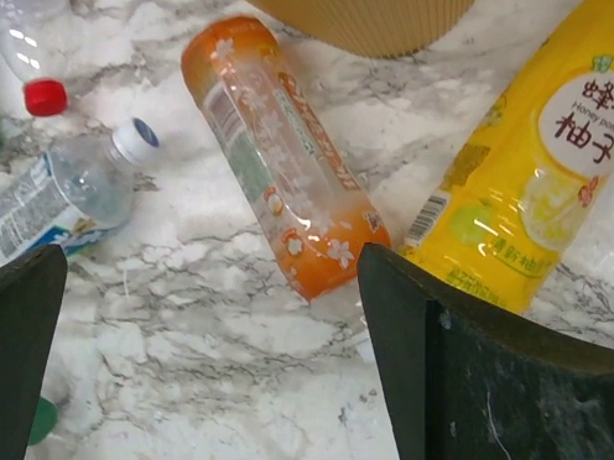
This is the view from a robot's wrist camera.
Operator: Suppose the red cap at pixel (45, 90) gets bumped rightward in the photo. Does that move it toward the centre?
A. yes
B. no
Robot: A. yes
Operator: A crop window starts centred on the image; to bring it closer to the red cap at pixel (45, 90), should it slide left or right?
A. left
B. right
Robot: A. left
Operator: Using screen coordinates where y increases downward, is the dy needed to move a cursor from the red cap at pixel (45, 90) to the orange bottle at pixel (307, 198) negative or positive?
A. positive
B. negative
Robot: A. positive
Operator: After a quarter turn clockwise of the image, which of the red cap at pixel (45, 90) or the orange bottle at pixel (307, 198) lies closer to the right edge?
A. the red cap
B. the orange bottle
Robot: A. the red cap
